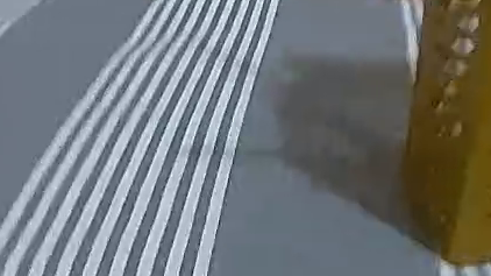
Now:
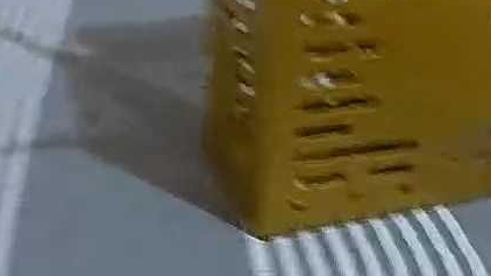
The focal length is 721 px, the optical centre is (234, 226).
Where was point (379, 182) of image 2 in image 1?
out of view
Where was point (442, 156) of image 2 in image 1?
out of view
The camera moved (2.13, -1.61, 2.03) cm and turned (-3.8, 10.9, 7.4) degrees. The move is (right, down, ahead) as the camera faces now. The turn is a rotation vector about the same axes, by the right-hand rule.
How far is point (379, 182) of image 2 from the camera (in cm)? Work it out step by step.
In image 1: out of view, so can't triangulate
Depth ≈ 27.2 cm
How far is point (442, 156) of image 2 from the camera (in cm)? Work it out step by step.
In image 1: out of view, so can't triangulate
Depth ≈ 27.5 cm
